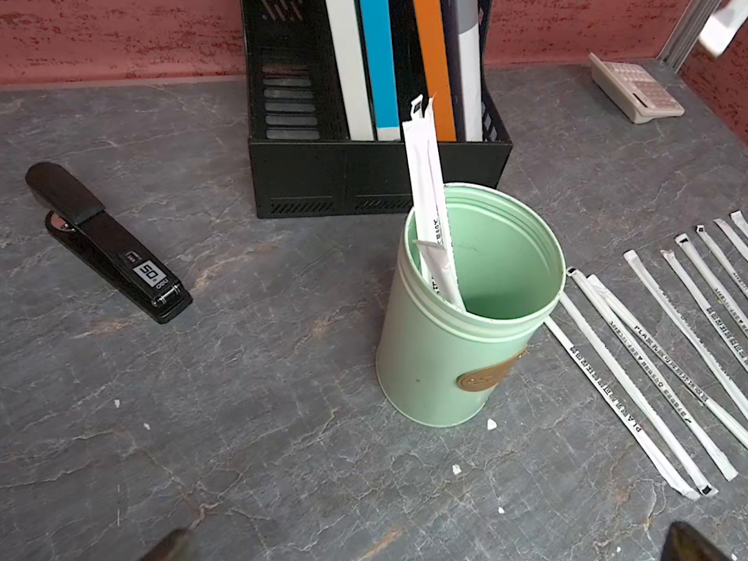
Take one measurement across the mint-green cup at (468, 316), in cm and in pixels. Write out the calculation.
Physical size ≈ 17.7 cm
Endpoints: (441, 426), (499, 192)
Apparent size = √((499 - 441)² + (426 - 192)²) = 241 px
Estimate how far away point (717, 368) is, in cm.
47.9
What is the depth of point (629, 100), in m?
0.694
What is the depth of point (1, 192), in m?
0.421
